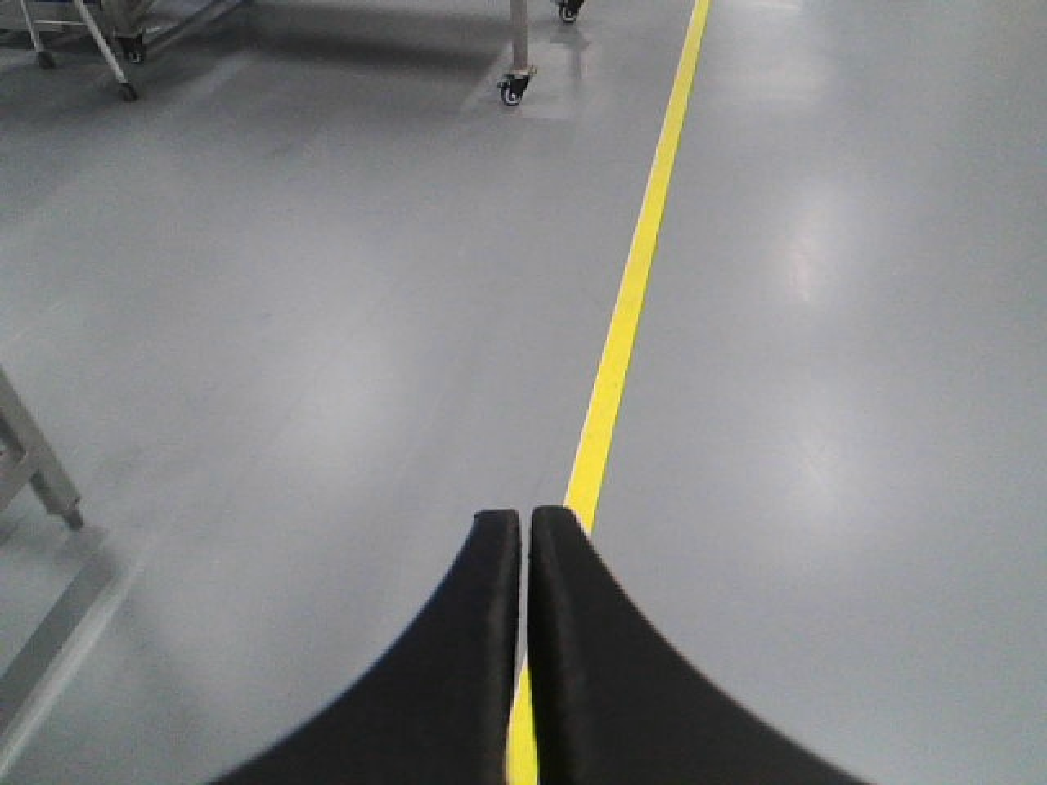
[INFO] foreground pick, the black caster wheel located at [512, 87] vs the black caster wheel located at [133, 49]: The black caster wheel located at [512, 87].
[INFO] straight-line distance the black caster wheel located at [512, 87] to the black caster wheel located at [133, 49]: 141.1 cm.
